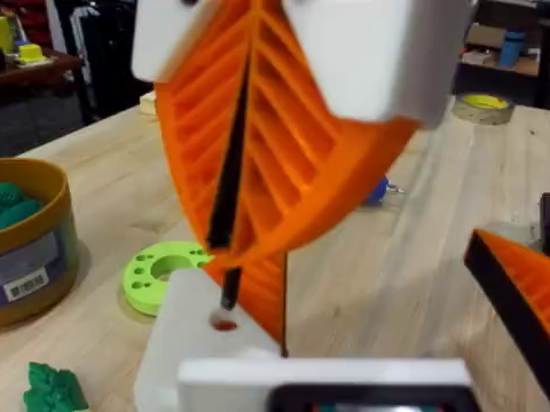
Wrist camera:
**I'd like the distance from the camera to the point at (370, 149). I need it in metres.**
Roughly 0.101 m.

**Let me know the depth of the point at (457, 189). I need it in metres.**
Around 0.564 m.

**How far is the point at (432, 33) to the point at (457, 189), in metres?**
Somewhere around 0.519 m.

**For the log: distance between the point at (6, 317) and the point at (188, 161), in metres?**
That's roughly 0.293 m.

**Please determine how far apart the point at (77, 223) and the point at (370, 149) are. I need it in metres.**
Roughly 0.456 m.

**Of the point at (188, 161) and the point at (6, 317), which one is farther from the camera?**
The point at (6, 317) sits farther back.

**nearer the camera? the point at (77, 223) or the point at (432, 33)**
The point at (432, 33).

